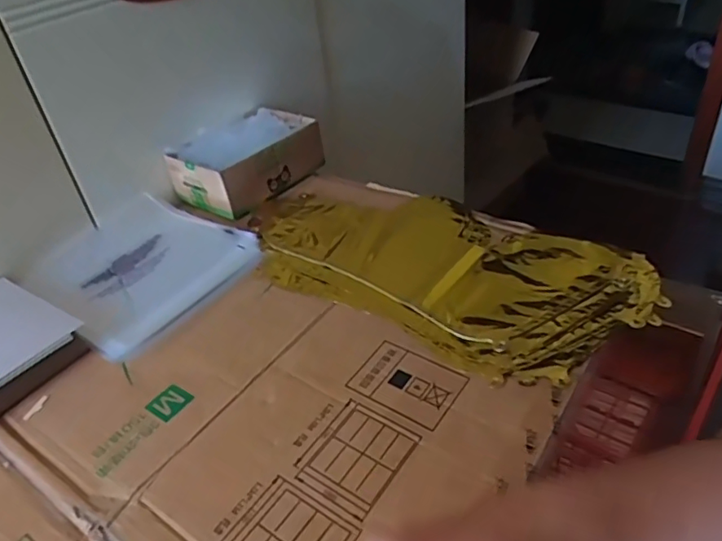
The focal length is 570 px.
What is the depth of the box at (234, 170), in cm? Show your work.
Endpoints: (174, 191), (319, 126)
Real span ≈ 22.2 cm
Apparent span = √((319 - 174)² + (191 - 126)²) = 159 px
Depth = focal length × real span / apparent span = 570 × 22.2 / 159 = 79.6 cm
